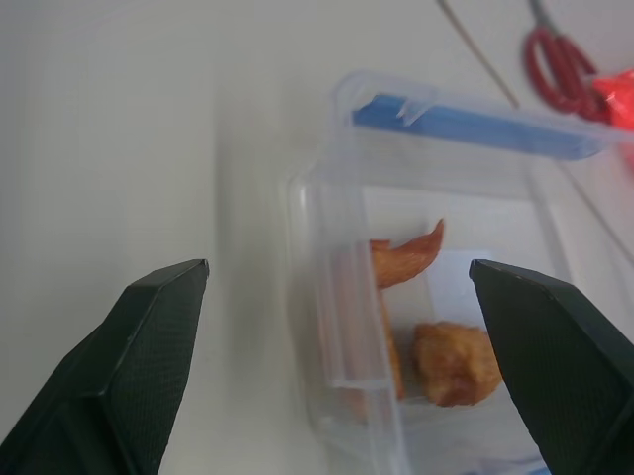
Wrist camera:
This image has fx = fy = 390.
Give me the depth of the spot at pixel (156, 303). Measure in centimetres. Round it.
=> 7
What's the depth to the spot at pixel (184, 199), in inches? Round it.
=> 6
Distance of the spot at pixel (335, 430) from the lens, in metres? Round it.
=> 0.14
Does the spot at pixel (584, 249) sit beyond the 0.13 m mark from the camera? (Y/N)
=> Y
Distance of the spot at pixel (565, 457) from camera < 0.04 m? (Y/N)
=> N
